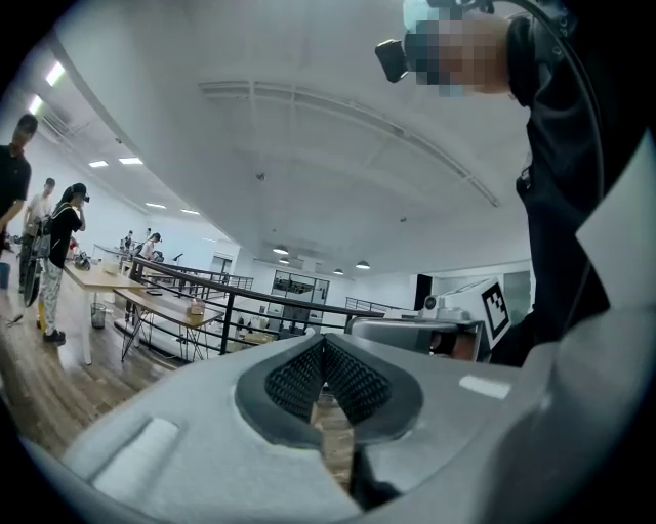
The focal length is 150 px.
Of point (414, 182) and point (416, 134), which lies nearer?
point (416, 134)

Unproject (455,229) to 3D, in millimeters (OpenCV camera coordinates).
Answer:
(3246, -762, 3156)

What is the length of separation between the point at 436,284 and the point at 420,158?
5290 millimetres

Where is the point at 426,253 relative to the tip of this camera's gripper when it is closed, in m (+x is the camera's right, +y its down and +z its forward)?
(3.065, -0.263, 4.085)

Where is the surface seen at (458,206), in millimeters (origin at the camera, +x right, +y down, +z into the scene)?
(3030, -1233, 2772)

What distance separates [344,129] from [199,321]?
3084mm

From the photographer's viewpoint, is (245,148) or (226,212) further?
(226,212)

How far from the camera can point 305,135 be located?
2.222m

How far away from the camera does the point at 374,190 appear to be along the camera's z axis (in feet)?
10.361

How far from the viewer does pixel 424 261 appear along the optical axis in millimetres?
4385

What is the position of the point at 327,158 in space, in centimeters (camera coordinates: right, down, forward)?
(3.8, -194.0, 261.6)

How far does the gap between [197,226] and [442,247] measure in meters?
9.022

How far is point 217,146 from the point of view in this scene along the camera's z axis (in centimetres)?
215.6

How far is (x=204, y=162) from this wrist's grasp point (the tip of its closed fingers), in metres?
3.422

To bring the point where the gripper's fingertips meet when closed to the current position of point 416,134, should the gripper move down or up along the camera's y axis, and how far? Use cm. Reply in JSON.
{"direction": "up", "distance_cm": 180.9}

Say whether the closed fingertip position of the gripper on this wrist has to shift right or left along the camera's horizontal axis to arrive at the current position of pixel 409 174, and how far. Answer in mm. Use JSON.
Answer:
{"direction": "right", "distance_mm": 1585}

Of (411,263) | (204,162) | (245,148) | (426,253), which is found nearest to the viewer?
(204,162)

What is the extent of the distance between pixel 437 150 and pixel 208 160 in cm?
383.8

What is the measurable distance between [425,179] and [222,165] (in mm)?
4093

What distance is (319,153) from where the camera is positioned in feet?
8.315

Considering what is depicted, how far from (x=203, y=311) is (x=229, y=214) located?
3386mm

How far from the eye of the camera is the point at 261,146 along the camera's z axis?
249.0cm

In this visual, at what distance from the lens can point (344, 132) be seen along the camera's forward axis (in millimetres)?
2064

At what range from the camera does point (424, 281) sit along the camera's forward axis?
17.952ft

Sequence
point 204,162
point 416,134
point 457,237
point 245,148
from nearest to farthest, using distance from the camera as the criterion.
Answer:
point 416,134 < point 204,162 < point 245,148 < point 457,237

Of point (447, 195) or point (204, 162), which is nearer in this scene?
point (204, 162)

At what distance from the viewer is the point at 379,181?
289.1 cm
